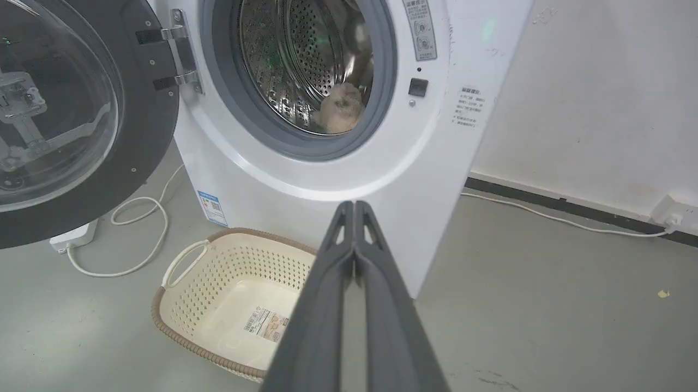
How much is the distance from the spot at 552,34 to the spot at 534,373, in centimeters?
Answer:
80.0 centimeters.
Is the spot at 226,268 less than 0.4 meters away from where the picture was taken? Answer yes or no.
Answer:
No.
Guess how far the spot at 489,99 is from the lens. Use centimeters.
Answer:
31.4 centimeters.
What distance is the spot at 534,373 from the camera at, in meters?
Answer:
0.518 meters.
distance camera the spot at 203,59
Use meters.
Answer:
0.466 meters.
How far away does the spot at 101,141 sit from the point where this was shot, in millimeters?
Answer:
367 millimeters.
